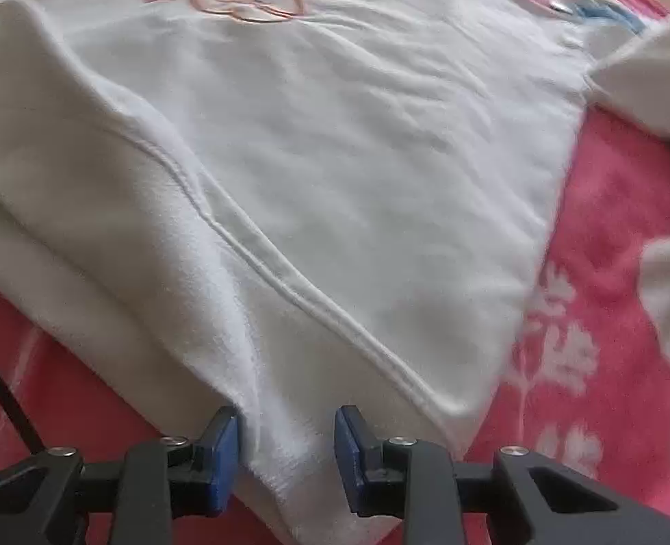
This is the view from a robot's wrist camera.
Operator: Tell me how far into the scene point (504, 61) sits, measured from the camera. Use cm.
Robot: ~36.3 centimeters
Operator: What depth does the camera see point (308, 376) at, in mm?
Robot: ~157 millimeters
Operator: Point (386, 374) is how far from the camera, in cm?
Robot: ~15.9 centimeters
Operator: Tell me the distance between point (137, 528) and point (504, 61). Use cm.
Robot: ~40.0 centimeters
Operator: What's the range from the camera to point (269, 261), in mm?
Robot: ~169 millimeters
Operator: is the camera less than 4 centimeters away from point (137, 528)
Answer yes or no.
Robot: no
